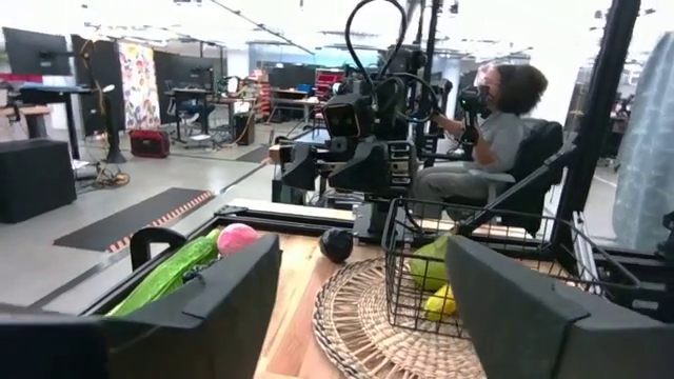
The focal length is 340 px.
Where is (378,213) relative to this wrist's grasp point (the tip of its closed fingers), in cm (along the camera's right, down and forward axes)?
(7.1, 2.4, 59.8)

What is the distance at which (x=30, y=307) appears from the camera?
1.690m

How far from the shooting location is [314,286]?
0.550m

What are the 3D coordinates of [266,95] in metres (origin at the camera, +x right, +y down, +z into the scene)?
(-1.145, -1.538, 5.402)

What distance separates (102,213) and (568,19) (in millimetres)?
5635

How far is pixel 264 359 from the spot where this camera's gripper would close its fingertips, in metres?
0.354

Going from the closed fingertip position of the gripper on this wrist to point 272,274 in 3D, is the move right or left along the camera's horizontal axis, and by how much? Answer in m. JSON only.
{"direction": "left", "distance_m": 0.029}

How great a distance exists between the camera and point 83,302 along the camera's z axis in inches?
68.79

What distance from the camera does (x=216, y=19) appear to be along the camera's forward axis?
16.526ft

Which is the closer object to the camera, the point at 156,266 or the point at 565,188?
the point at 156,266

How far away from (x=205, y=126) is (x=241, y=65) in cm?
113.1

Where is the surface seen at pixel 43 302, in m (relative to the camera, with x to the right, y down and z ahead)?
(-1.517, 0.567, 1.731)

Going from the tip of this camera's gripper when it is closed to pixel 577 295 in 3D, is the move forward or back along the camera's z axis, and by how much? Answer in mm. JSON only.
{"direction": "back", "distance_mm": 42}

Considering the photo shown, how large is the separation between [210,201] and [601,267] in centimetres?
315.3

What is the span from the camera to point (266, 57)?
5.223 metres

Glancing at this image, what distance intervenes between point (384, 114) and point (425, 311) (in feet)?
0.911

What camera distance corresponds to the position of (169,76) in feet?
17.297

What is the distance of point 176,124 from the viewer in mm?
5415

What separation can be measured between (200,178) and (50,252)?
1857mm

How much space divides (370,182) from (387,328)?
0.205m

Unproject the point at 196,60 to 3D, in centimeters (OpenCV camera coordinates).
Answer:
(-219.5, -202.6, 521.0)

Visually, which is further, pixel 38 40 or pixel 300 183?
pixel 38 40

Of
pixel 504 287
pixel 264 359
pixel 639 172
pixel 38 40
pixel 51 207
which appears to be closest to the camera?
pixel 504 287

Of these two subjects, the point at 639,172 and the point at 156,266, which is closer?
the point at 156,266

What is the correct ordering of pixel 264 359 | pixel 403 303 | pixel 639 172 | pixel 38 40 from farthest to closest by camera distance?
1. pixel 38 40
2. pixel 639 172
3. pixel 403 303
4. pixel 264 359

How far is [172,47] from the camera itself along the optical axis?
5191mm

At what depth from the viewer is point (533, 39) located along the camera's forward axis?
4.416 metres
